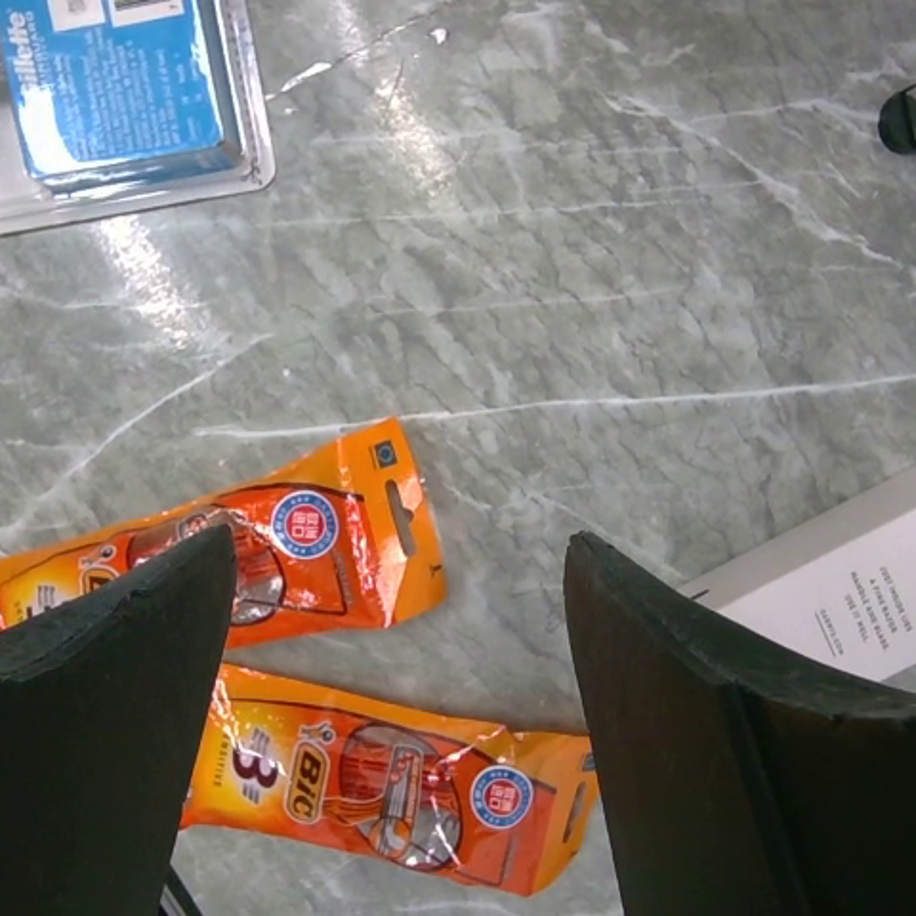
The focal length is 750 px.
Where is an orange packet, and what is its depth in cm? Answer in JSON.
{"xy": [464, 800], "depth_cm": 29.7}
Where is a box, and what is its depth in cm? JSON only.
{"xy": [905, 571], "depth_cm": 27.2}
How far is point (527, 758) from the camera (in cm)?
29.7
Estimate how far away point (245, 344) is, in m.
0.290
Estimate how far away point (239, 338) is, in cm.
29.0
